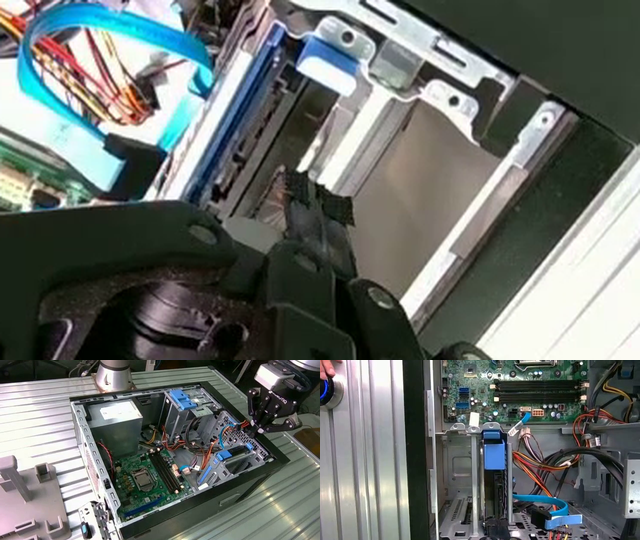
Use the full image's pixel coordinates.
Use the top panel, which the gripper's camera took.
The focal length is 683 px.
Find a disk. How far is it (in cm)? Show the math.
Location: (324, 62)
Edges: (301, 52), (355, 80)
Size in the image = √((355 − 301)² + (80 − 52)²) = 61 px
Actual size ≈ 1.7 cm
Depth = focal length × actual size / size in the image = 683 × 1.7 / 61 = 19.0 cm
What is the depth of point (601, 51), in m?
0.177
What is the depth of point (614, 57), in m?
0.178
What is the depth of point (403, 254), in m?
0.285
